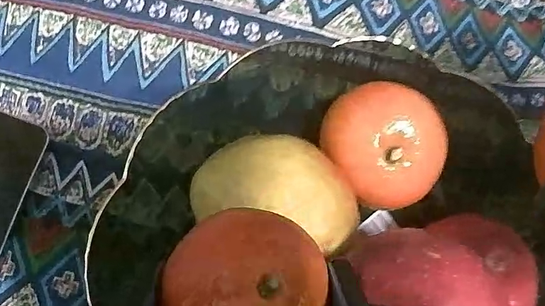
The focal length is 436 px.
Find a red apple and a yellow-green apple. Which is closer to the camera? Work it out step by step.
Red apple: pixel (451, 288), depth ~ 11.6 cm
Yellow-green apple: pixel (270, 185), depth ~ 16.1 cm
Compare the depths: 11.6 < 16.1
Answer: red apple
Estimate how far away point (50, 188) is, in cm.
21.2
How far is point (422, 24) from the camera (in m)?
0.261
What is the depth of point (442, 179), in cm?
22.2
